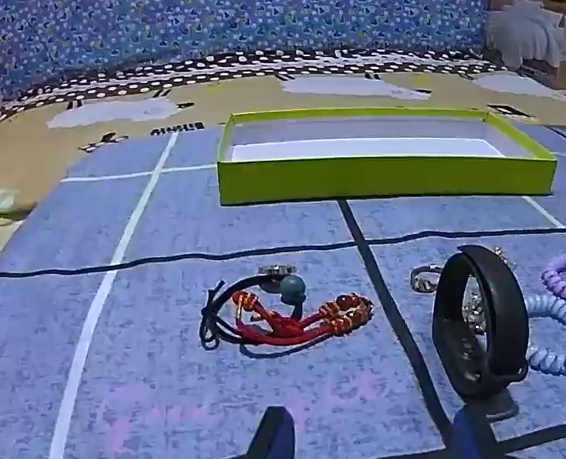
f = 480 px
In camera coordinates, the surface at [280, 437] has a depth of 10.6 centimeters.
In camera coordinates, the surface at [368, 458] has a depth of 15.3 centimeters.
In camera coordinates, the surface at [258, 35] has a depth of 145.0 centimeters.
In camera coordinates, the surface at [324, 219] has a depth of 33.0 centimeters.
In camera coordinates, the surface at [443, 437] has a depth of 15.8 centimeters.
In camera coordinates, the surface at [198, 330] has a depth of 23.0 centimeters.
